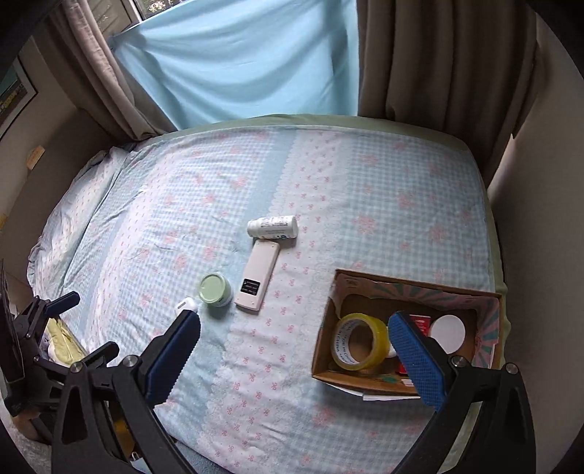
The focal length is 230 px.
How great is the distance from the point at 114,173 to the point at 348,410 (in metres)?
1.306

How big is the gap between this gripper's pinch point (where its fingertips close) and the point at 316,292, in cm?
31.1

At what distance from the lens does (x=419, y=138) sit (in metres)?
0.537

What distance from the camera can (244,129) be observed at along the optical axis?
27.66 inches

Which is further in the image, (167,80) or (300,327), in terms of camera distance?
(167,80)

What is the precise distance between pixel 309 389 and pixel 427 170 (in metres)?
0.589

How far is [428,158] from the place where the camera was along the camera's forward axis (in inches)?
19.93

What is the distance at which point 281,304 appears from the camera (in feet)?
1.441

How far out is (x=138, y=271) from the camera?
552mm

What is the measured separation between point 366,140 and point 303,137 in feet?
0.633

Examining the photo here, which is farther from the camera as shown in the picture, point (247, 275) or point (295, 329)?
point (247, 275)

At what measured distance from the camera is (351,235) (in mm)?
465

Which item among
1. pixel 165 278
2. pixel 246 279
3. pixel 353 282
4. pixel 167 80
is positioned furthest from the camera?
pixel 167 80

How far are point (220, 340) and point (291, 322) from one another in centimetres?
15.9

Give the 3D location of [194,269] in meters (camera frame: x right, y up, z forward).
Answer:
(-0.242, -0.051, 0.515)

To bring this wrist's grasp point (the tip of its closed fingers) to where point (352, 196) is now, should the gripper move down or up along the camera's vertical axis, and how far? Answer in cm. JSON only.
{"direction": "up", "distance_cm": 15.9}

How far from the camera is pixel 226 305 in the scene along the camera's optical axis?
1.518ft

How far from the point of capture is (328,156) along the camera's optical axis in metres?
0.578

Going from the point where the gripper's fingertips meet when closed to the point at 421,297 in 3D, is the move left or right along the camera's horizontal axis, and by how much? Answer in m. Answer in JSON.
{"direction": "right", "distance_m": 0.223}

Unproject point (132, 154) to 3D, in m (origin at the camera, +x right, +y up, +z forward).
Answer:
(-0.819, 0.482, 0.854)

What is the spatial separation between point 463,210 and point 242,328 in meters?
0.582

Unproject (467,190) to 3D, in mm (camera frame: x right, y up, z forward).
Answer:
(462, 155, 442)

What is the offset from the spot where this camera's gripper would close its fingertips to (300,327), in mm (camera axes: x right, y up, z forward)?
(15, -115, 282)

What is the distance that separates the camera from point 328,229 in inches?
19.00

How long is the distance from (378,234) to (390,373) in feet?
0.922

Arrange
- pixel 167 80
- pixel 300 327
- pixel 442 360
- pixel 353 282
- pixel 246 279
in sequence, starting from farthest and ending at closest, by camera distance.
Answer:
pixel 167 80
pixel 246 279
pixel 300 327
pixel 353 282
pixel 442 360

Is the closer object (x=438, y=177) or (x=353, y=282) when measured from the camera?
(x=353, y=282)
